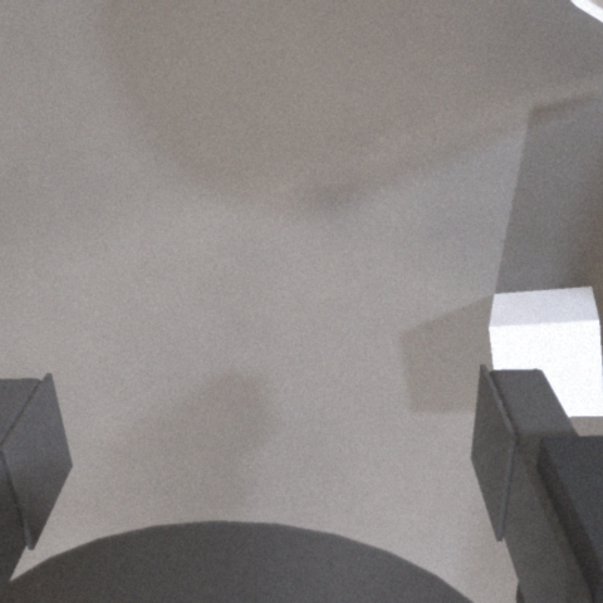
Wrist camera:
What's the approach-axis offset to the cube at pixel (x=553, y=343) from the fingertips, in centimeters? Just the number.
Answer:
3.8
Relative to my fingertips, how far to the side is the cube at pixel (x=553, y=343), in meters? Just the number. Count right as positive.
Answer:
0.068
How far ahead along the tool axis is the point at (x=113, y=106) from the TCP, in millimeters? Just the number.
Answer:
107
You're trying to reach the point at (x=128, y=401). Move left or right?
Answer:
left
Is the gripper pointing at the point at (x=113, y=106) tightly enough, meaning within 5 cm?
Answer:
Nope.
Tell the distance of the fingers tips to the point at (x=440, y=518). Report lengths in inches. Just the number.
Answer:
4.6
